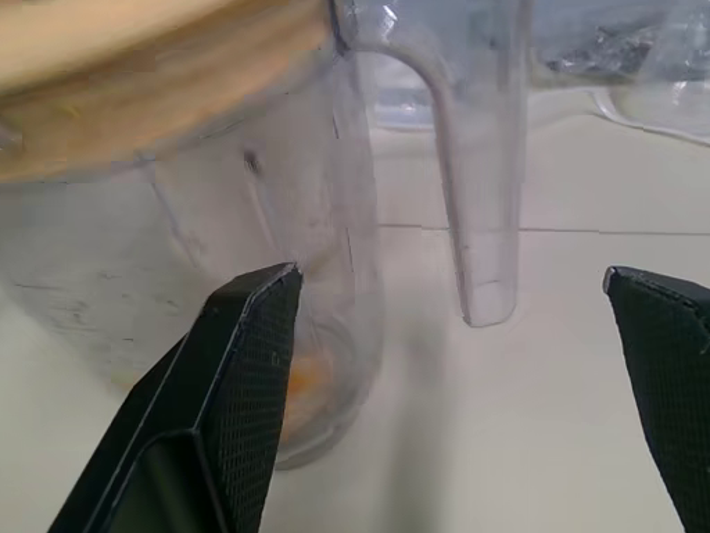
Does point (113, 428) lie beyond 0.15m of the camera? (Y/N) N
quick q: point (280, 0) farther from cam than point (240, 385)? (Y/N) Y
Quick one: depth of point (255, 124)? 0.122m.
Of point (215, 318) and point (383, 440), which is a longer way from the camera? Point (383, 440) is further.
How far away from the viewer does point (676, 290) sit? That's 0.078m.
